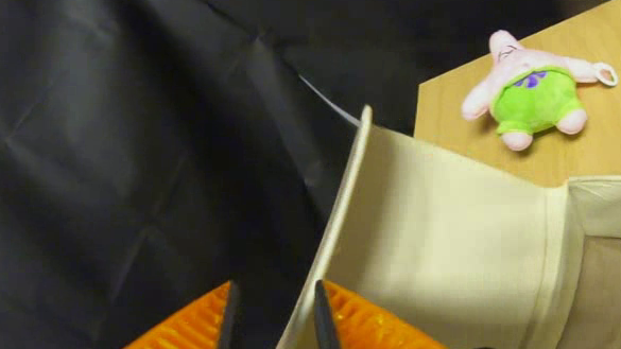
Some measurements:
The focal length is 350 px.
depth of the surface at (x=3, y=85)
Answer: 18.9 in.
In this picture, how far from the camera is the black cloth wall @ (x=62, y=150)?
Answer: 21.4 in.
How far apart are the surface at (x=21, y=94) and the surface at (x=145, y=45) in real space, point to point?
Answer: 12.5 in.
